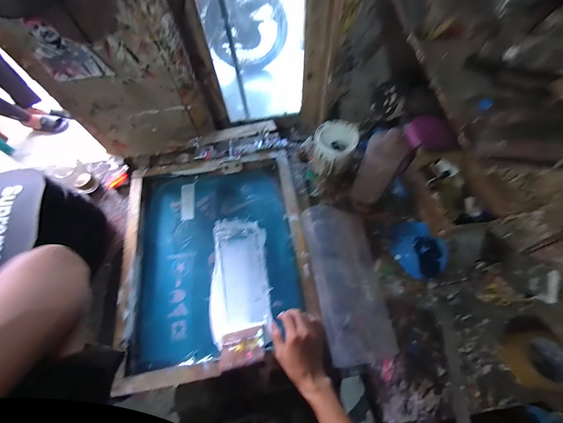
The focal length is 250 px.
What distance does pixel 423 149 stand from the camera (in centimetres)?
69.4

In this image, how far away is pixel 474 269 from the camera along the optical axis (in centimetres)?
59.0

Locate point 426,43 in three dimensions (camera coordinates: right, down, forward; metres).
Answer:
(0.212, -0.245, 0.359)

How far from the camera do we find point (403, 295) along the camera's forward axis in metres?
0.578

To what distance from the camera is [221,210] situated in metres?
0.700

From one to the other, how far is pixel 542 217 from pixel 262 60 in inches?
71.48

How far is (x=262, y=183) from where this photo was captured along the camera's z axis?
2.437ft

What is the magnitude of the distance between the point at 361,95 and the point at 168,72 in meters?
0.604

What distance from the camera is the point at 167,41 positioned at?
0.587 m

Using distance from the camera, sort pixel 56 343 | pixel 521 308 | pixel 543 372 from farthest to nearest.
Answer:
1. pixel 521 308
2. pixel 543 372
3. pixel 56 343

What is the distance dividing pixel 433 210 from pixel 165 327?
0.714m

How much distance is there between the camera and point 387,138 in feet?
1.687

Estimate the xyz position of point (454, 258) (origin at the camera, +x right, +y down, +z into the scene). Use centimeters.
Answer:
(42.6, 11.5, 60.7)

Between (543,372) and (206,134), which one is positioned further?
(206,134)

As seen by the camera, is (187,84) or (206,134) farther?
(206,134)

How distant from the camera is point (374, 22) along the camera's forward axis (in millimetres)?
637

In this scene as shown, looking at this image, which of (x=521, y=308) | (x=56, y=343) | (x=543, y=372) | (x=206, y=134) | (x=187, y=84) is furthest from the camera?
(x=206, y=134)

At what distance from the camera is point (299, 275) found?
0.603 metres

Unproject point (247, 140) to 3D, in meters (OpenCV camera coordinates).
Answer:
(-0.114, -0.233, 0.813)

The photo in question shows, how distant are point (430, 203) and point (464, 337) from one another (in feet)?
1.017

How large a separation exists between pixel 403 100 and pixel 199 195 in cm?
67.4

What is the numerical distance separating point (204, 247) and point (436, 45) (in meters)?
0.627
